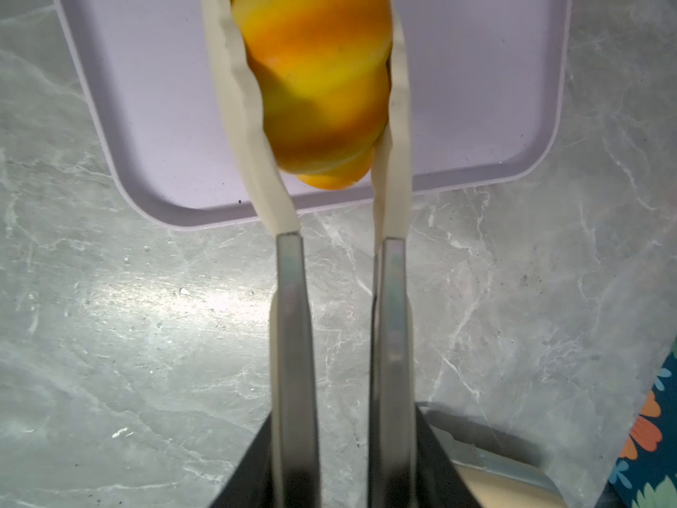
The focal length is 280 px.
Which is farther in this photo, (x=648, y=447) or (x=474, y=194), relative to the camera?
(x=648, y=447)

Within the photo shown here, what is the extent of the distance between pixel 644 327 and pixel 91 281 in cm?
45.4

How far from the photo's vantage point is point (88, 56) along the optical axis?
14.1 cm

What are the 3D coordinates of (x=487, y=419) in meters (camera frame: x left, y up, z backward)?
(-0.139, -0.144, -0.267)

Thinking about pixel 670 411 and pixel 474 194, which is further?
pixel 670 411

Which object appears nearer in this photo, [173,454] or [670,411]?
[173,454]

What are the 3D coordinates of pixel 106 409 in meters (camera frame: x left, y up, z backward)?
(0.160, -0.101, -0.204)

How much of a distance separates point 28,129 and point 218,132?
95mm

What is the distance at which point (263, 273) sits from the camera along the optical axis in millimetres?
193

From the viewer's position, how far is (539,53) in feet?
0.58

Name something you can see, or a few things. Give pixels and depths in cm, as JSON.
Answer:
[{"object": "striped yellow-orange fake bread", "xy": [323, 88], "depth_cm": 8.3}]

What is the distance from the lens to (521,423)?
0.28 meters

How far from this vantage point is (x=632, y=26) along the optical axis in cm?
18.4

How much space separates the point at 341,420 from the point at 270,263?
0.14 m

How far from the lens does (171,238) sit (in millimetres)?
178

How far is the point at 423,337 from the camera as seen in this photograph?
229 millimetres

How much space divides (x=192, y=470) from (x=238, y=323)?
0.13m

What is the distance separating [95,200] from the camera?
16.5 cm
